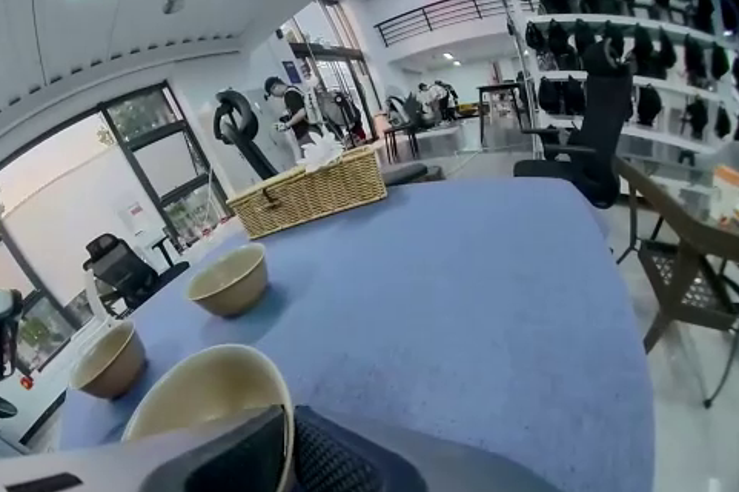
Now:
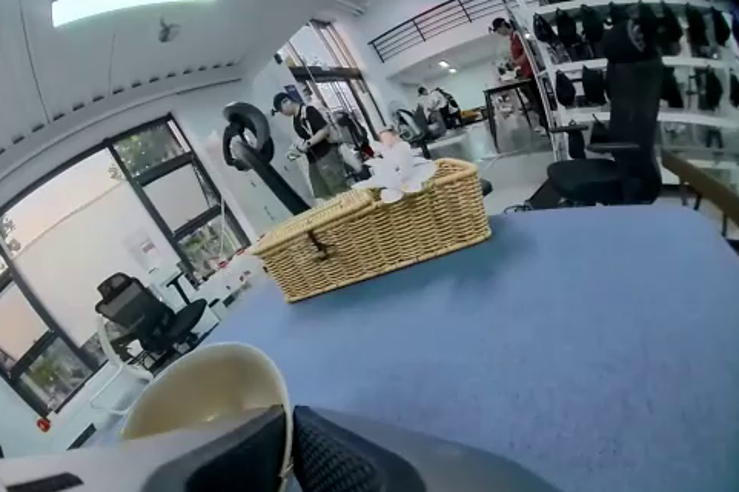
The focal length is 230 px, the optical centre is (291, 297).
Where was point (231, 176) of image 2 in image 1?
[219, 148]
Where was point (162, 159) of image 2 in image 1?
[152, 124]
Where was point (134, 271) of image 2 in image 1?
[121, 233]
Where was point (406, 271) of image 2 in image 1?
[326, 220]
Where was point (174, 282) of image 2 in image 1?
[159, 244]
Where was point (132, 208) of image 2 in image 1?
[122, 172]
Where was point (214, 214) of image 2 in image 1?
[201, 182]
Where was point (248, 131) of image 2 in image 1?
[236, 112]
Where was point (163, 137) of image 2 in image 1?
[155, 103]
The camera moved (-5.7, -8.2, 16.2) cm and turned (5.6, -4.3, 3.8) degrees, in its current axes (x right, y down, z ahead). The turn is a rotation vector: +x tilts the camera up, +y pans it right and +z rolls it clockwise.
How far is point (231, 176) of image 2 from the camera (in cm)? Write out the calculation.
Match in image 1: (219, 148)
Lens distortion: too large to triangulate
Depth ≈ 266.6 cm
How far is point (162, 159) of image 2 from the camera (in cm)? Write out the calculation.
Match in image 1: (152, 124)
Lens distortion: too large to triangulate
Depth ≈ 258.2 cm
